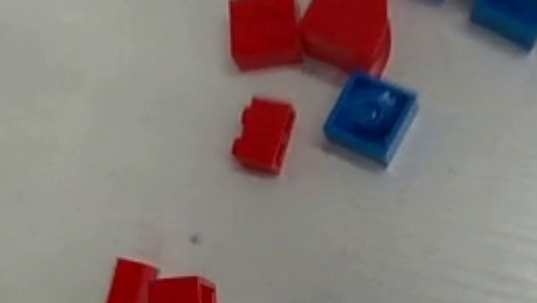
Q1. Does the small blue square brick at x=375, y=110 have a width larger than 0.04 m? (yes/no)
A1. no

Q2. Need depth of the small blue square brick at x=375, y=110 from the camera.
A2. ~0.183 m

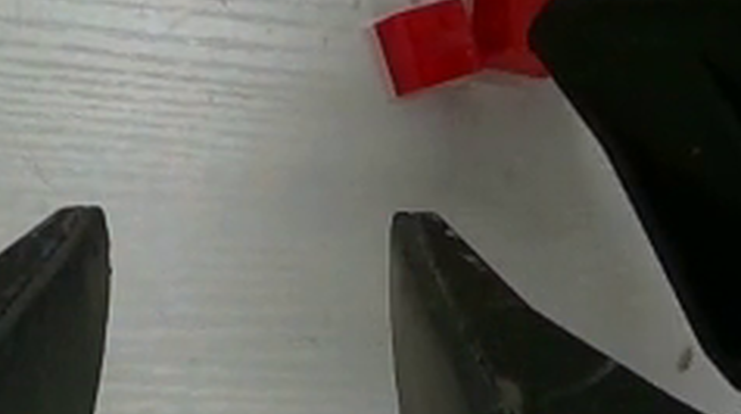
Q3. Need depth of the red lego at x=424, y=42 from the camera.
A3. ~0.241 m

